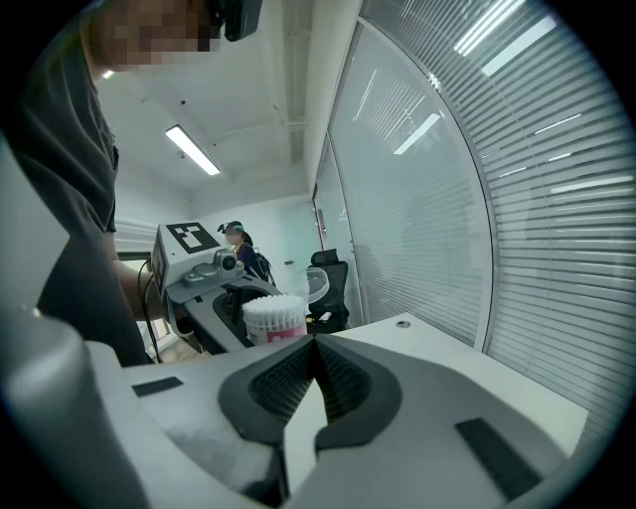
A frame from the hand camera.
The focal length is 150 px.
Operator: Next: the spot at x=452, y=226 or the spot at x=310, y=396, which is closer to the camera?
1) the spot at x=452, y=226
2) the spot at x=310, y=396
Robot: 2)
Operator: I want to know how far the ceiling strip light near x=194, y=150 is from the camera.
1) 260.6cm
2) 140.8cm
Robot: 2)
Operator: Given the spot at x=298, y=202 and the spot at x=411, y=300, return the one farther from the camera.
1) the spot at x=411, y=300
2) the spot at x=298, y=202
Robot: 2)
